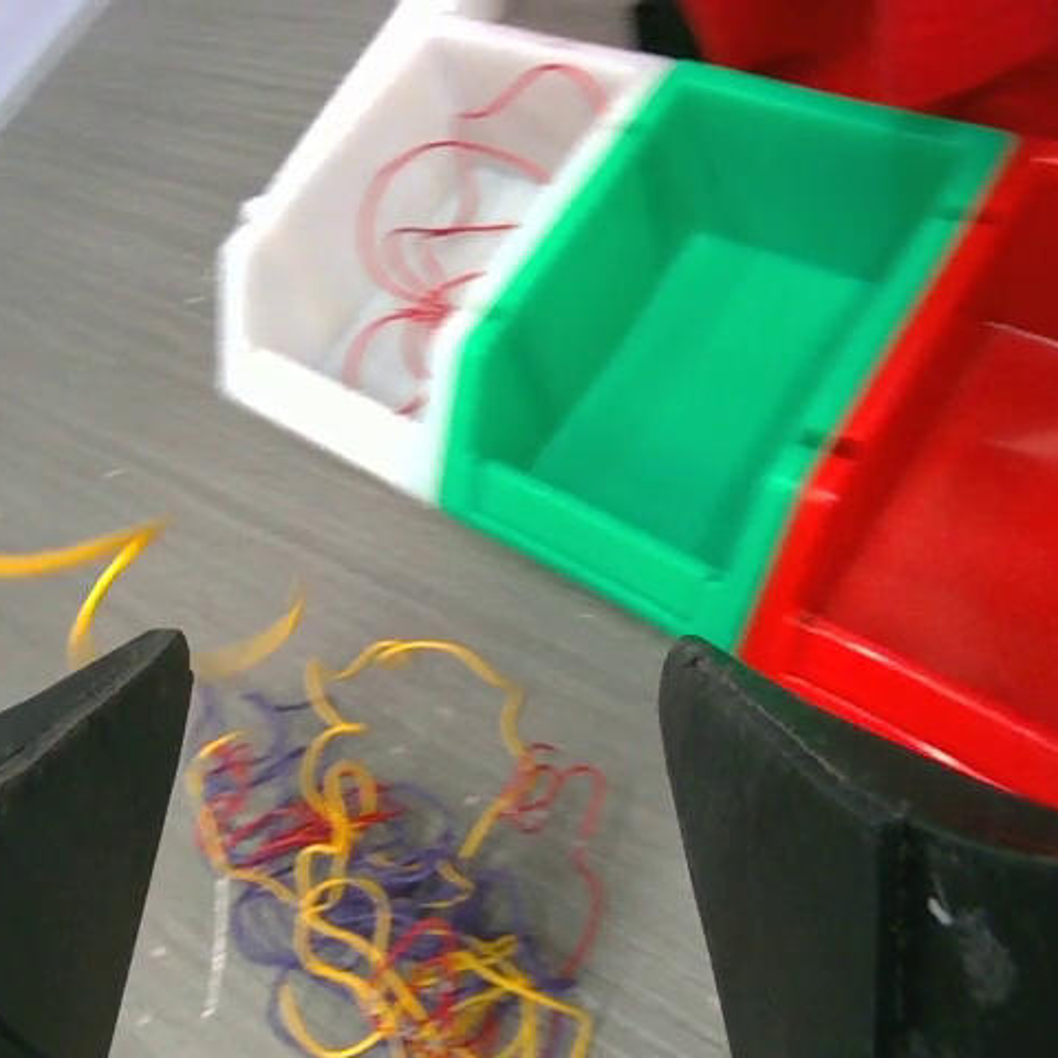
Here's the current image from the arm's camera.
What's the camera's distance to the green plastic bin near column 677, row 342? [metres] The camera is separated from the green plastic bin near column 677, row 342 by 0.386 meters.
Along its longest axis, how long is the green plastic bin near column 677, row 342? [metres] The length of the green plastic bin near column 677, row 342 is about 0.182 meters.
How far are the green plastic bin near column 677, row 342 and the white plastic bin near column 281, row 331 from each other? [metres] In the real scene, the green plastic bin near column 677, row 342 and the white plastic bin near column 281, row 331 are separated by 0.167 meters, point to point.
